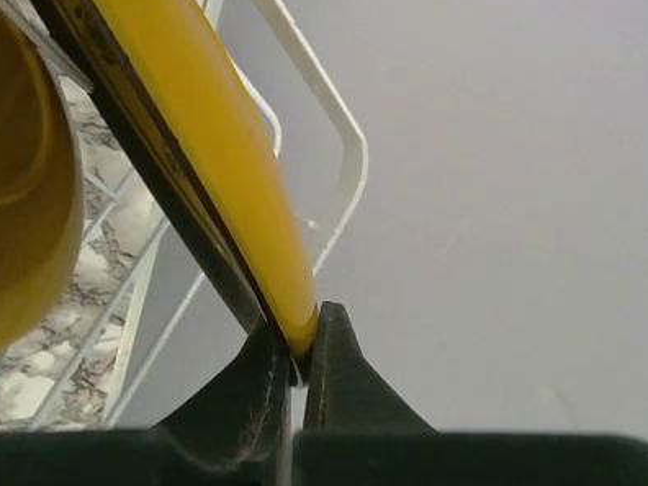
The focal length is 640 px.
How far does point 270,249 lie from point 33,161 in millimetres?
114

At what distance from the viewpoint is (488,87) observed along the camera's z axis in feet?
0.866

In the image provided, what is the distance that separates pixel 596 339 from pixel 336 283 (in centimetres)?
11.7

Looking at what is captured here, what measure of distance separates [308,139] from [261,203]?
22.0 cm

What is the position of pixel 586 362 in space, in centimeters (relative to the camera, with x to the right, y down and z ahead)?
(9.8, 4.5, 23.9)

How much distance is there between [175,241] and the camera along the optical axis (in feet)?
1.091

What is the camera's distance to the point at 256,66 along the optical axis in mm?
337

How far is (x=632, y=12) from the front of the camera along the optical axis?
233mm

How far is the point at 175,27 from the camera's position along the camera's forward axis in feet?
0.298

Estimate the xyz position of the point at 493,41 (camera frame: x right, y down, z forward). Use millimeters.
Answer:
(70, -84, 264)

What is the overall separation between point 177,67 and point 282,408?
0.164ft

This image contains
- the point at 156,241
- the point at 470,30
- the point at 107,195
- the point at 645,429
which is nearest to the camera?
the point at 645,429

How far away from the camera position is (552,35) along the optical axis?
250 millimetres

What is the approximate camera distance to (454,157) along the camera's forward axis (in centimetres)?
27.2

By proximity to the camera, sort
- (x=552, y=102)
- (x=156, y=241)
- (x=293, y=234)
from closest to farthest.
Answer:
(x=293, y=234) < (x=552, y=102) < (x=156, y=241)

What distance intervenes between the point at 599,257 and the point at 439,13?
0.125 meters

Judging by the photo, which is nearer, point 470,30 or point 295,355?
point 295,355

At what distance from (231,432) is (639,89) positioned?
8.42 inches

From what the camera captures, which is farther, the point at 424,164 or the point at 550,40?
the point at 424,164

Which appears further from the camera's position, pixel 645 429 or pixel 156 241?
pixel 156 241

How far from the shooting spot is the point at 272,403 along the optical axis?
89 millimetres

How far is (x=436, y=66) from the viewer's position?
0.278 metres

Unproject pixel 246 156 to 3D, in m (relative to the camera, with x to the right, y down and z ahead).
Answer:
(-0.012, -0.014, 0.101)
